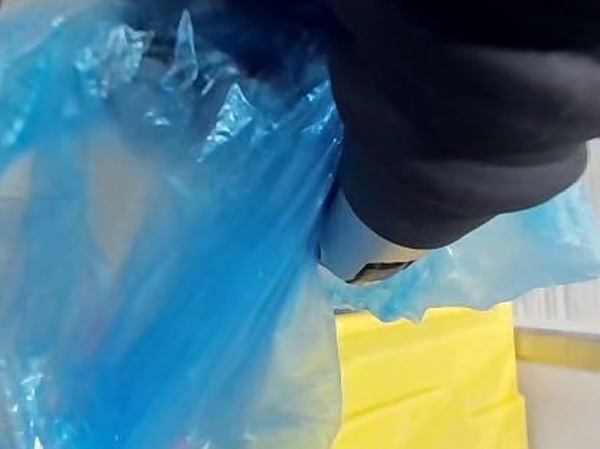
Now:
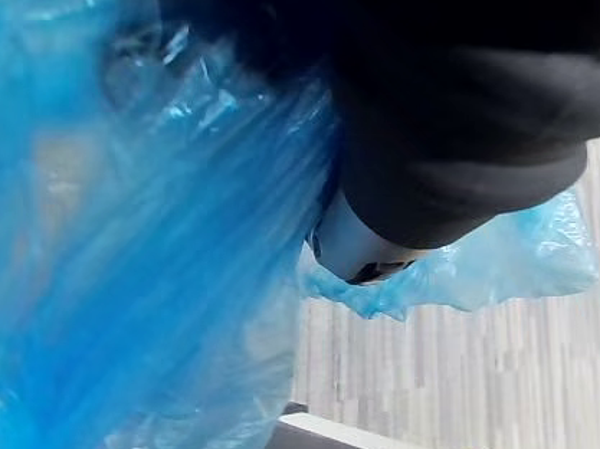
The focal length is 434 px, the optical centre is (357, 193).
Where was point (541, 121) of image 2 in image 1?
on the gripper
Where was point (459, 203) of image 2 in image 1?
on the gripper
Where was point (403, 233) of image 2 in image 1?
on the gripper
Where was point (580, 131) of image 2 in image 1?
on the gripper
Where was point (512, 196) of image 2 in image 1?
on the gripper
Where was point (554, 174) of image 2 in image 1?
on the gripper
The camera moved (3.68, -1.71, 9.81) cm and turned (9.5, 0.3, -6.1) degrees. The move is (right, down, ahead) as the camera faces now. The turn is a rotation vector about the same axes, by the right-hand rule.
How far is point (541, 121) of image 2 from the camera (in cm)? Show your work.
Match in image 1: it moves with the camera, so can't triangulate
Estimated depth ~ 6.1 cm
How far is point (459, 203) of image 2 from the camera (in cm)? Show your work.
Match in image 1: it moves with the camera, so can't triangulate
Estimated depth ~ 7.7 cm
